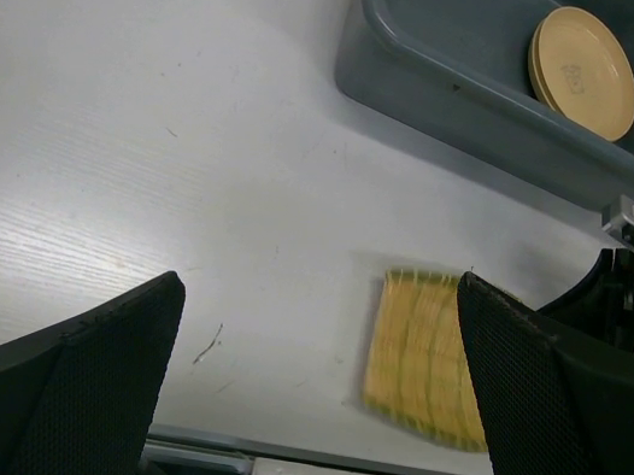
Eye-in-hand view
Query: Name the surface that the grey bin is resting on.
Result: A white tabletop
Query: I'm wondering how far the tray located at (481, 22) is from the spot at (219, 109). Use centimeters. Format: JSON
Result: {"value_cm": 38.7}
Query: If I'm looking through this camera, how far away is the tray located at (481, 22) in centimeters? Format: JSON
Result: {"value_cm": 61.5}
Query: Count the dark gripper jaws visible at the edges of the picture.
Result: Two
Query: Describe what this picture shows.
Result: Two dark gripper jaws reach over a white tabletop with a yellow striped cloth-like item on it and a grey bin holding round tan discs.
